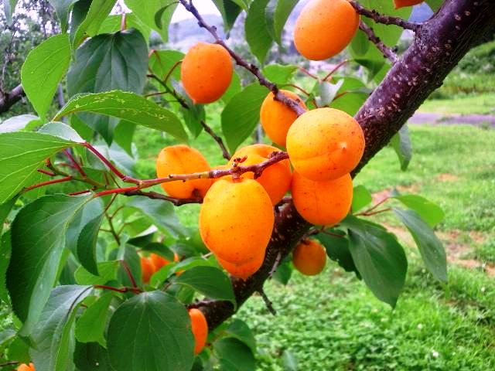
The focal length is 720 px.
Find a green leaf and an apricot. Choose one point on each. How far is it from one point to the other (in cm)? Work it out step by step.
Green leaf: at (38, 253), depth: about 42.1 cm
Apricot: at (237, 219), depth: about 40.6 cm
Offset in the image plane: about 11.8 cm
Depth offset = 42.1 - 40.6 = 1.5 cm
Straight-line distance = sqrt(offset in the image plane^2 + depth offset^2) = sqrt(11.8^2 + 1.5^2) = 11.9 cm
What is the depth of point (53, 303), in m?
0.556
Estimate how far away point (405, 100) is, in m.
0.485
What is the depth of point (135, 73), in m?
0.552
